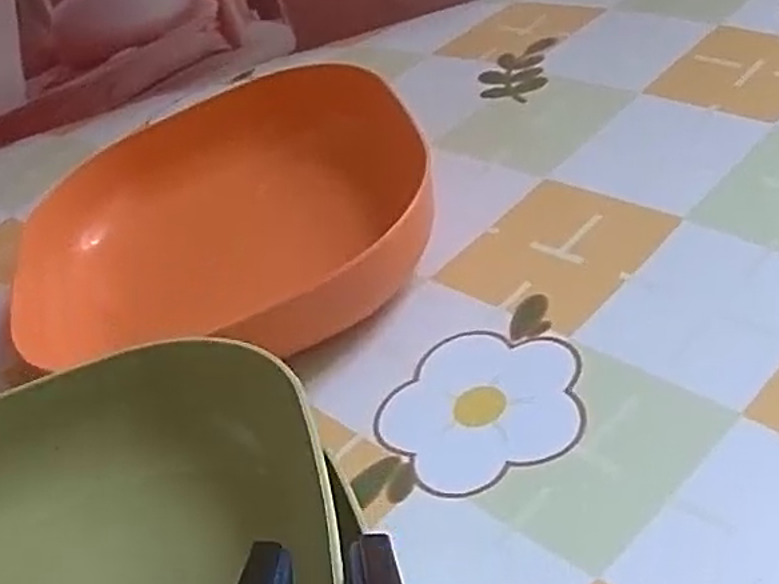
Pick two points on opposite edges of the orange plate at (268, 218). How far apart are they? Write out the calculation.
Real size ≈ 14.6 cm
Opposite edges: (11, 334), (425, 148)
Size in pixels = √((425 − 11)² + (334 − 148)²) = 454 px
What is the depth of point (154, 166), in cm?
38.9
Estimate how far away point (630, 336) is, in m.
0.26
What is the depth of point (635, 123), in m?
0.33
